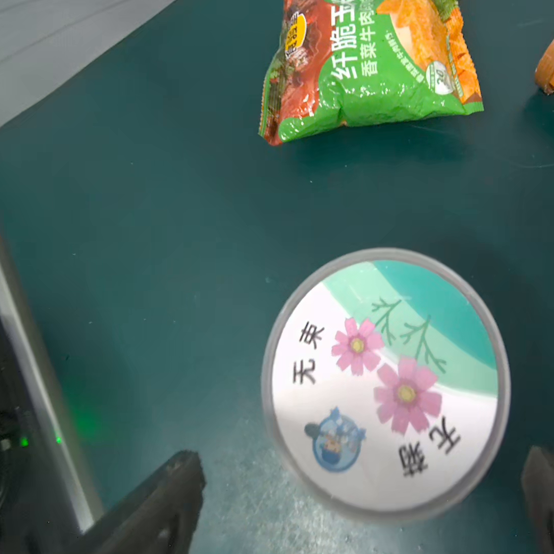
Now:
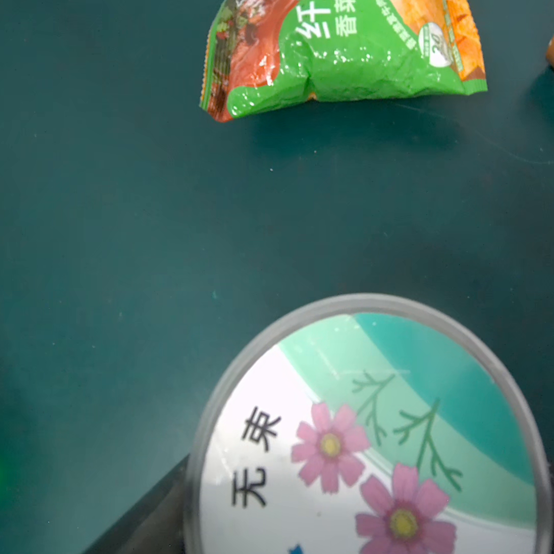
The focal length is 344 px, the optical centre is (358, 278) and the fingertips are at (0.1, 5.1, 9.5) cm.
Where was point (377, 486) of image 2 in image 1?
[388, 370]
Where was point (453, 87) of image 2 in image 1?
[456, 110]
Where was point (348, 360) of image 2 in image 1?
[369, 291]
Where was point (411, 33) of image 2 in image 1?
[420, 70]
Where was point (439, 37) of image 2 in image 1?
[442, 72]
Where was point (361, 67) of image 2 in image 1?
[381, 98]
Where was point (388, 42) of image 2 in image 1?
[402, 78]
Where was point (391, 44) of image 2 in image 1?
[404, 79]
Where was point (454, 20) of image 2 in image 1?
[456, 58]
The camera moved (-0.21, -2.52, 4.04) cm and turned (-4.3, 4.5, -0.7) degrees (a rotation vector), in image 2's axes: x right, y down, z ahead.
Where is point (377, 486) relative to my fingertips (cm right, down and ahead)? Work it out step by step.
Match in image 1: (388, 370)
Lens distortion: small
Without the rotation = (388, 370) rotated by (4.3, -4.5, 0.7) degrees = (360, 343)
Parallax in y = 343 - 486 = -143 px
Pixels from centre = 343 - 278 = 65 px
Depth = (focal length * move down - pixels from centre * move ahead) / parallax = (344 * (-2.52) - 65 * 4.04) / (-143) = (-866.88 - 262.6) / (-143) = -1129.48 / (-143) = 7.9 cm
Right of the camera ~ 0.4 cm
Down from the camera ~ 4.5 cm
From the fingertips = (right, down, depth) - fingertips = (0.4, 4.5, 7.9) - (0.1, 5.1, 9.5) = (0.3, -0.6, -1.6) cm
If I closed now, would that point be between the fingertips? maybe
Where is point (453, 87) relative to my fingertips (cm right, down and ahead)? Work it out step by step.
Match in image 1: (456, 110)
Lens distortion: small
Without the rotation = (456, 110) rotated by (4.3, -4.5, 0.7) degrees = (433, 82)
Parallax in x = 433 - 453 = -20 px
Pixels from centre = 433 - 358 = 75 px
Depth = (focal length * move right - pixels from centre * move ahead) / parallax = (344 * (-0.21) - 75 * 4.04) / (-20) = (-72.24 - 303) / (-20) = -375.24 / (-20) = 18.8 cm
Right of the camera ~ 5.2 cm
Down from the camera ~ -9.7 cm
From the fingertips = (right, down, depth) - fingertips = (5.2, -9.7, 18.8) - (0.1, 5.1, 9.5) = (5.1, -14.8, 9.3) cm
If I closed now, would that point be between the fingertips? no
